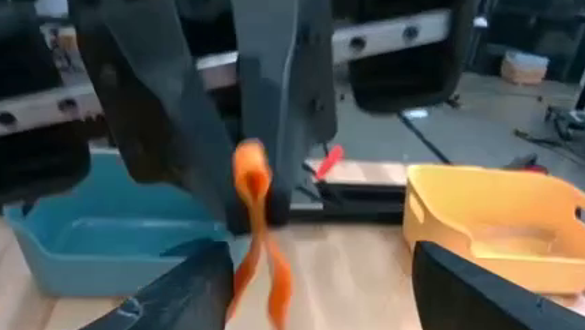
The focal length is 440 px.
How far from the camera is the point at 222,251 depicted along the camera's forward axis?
0.316ft

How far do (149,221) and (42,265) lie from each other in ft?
0.45

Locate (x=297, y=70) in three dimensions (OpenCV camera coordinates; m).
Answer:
(0.002, -0.029, 0.137)

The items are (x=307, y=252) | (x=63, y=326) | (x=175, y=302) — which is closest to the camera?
(x=175, y=302)

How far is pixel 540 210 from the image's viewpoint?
0.53 metres

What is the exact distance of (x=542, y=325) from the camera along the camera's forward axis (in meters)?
0.07

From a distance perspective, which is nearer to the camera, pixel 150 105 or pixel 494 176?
pixel 150 105

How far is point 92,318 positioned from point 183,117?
0.32 m

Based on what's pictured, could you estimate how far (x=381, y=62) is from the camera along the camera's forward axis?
177mm

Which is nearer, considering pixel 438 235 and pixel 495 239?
pixel 438 235

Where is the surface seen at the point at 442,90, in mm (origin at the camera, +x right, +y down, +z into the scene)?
(58, -28, 173)

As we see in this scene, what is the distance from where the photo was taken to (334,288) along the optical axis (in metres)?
0.42

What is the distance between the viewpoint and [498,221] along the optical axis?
0.54m

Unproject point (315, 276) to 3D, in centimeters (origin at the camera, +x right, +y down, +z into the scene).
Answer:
(2.3, 11.0, 43.7)

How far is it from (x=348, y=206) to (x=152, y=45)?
1.431 feet

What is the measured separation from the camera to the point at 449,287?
0.284 feet

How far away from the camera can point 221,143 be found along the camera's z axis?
0.320 feet

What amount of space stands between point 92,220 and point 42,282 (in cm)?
11.0

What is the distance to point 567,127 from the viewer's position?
375.7cm

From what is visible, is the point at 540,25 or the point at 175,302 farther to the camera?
the point at 540,25

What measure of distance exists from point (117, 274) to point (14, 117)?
0.25m

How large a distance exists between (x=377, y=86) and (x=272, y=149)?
98 millimetres

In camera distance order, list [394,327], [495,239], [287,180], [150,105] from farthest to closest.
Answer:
[495,239] → [394,327] → [150,105] → [287,180]
